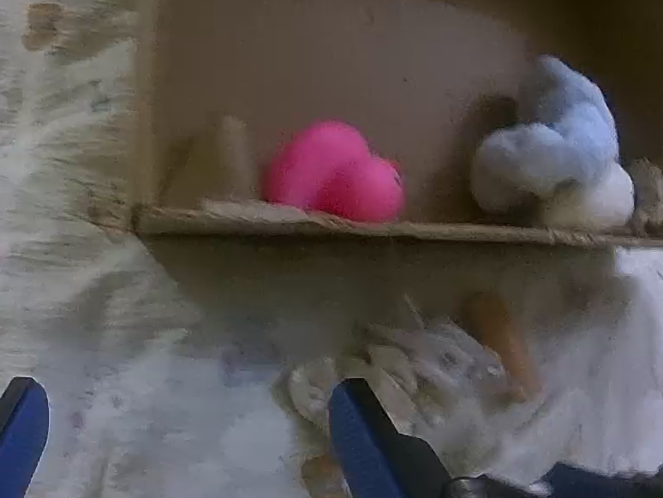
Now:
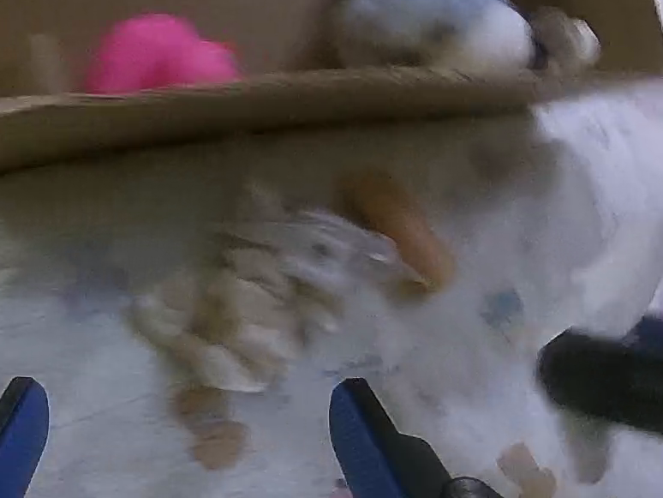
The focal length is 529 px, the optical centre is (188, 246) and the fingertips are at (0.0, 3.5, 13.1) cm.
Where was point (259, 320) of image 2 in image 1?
[394, 410]
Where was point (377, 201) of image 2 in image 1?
[487, 315]
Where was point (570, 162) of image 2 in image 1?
[637, 298]
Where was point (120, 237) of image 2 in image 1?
[283, 318]
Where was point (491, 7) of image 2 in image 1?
[609, 168]
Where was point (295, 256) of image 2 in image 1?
[428, 360]
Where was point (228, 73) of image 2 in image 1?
[394, 195]
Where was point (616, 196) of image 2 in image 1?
out of view
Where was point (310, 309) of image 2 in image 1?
[426, 404]
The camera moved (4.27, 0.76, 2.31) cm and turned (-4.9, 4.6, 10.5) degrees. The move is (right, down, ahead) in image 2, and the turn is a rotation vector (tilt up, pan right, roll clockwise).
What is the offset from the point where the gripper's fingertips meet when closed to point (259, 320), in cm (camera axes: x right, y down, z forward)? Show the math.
In image 1: (394, 410)
Lens distortion: too large to triangulate
Depth ~ 14.7 cm
Right of the camera = (x - centre x) * depth / focal length = (259 - 188) * 14.7 / 529 = 2.0 cm
Down from the camera = (y - centre y) * depth / focal length = (320 - 246) * 14.7 / 529 = 2.1 cm
From the fingertips = (right, down, depth) - fingertips = (2.0, 2.1, 14.7) - (0.0, 3.5, 13.1) = (2.0, -1.4, 1.6) cm
Between the fingers? no
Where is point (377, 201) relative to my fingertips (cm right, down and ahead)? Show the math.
In image 1: (487, 315)
Lens distortion: too large to triangulate
Depth ~ 18.0 cm
Right of the camera ~ 6.7 cm
Down from the camera ~ -1.6 cm
From the fingertips = (right, down, depth) - fingertips = (6.7, -1.6, 18.0) - (0.0, 3.5, 13.1) = (6.7, -5.1, 4.9) cm
Between the fingers? no
